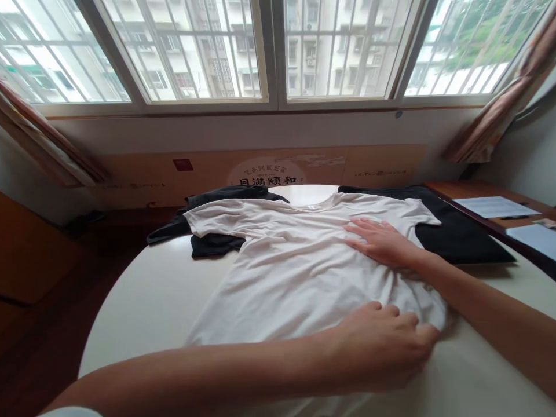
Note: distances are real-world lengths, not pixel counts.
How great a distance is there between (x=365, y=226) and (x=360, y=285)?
0.556 ft

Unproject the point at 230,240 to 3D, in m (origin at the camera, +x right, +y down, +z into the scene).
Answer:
(-0.108, 0.097, 0.430)

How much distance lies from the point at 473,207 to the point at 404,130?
0.750 m

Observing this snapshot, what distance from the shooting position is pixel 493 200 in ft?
3.309

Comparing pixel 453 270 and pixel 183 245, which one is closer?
pixel 453 270

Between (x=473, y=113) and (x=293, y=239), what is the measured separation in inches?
63.82

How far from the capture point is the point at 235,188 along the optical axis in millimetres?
562

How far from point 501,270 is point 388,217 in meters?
0.226

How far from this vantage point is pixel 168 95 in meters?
1.369

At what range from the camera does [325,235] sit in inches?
16.70

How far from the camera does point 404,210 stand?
45.1 cm

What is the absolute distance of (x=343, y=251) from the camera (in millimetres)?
370

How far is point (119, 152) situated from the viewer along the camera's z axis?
1143mm

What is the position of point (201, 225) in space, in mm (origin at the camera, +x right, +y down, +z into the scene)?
(-184, 54, 458)

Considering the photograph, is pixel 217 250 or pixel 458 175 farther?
pixel 458 175

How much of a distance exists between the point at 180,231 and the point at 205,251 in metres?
0.125

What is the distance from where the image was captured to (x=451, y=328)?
23.8 centimetres

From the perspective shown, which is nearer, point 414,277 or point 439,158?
point 414,277

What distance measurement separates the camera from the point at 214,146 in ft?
3.981

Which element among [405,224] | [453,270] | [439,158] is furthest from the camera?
[439,158]

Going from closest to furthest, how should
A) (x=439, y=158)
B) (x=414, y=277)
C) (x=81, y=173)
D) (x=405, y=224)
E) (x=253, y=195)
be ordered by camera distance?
(x=414, y=277), (x=405, y=224), (x=253, y=195), (x=81, y=173), (x=439, y=158)

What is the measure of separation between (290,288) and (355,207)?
328 millimetres

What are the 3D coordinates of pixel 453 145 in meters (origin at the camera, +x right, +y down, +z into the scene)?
(1.209, -0.579, 1.213)
